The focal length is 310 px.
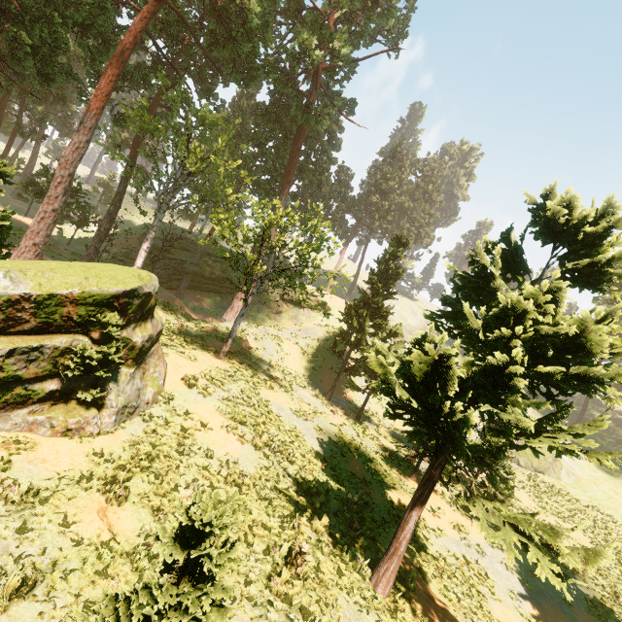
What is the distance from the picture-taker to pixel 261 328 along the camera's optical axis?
1282 inches

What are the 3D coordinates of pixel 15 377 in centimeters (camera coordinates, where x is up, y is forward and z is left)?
(-172, 802, 763)

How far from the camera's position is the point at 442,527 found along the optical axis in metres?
15.6

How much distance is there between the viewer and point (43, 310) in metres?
8.26

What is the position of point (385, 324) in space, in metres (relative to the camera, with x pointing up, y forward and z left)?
(-1.17, 27.67, -6.62)

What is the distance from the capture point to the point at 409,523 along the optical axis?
31.4 ft

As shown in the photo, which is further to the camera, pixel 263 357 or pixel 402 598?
pixel 263 357

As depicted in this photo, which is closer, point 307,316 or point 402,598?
point 402,598

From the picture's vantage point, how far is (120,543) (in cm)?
704

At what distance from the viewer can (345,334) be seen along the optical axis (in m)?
30.0

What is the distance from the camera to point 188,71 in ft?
101

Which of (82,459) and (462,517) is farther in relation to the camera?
(462,517)

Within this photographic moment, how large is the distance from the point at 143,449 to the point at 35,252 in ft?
58.8

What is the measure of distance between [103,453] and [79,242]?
4051cm

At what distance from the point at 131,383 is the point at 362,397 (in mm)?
26199

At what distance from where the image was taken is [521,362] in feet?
26.3

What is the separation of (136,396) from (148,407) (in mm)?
842

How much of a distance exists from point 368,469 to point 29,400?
14.9m

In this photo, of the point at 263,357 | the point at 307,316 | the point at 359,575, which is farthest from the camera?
the point at 307,316

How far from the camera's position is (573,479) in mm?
30469

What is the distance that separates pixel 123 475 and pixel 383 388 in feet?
24.1

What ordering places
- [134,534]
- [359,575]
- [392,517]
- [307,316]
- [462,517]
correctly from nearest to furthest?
[134,534], [359,575], [392,517], [462,517], [307,316]

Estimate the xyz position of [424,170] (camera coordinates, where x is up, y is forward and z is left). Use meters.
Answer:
(29.18, 64.62, -23.53)
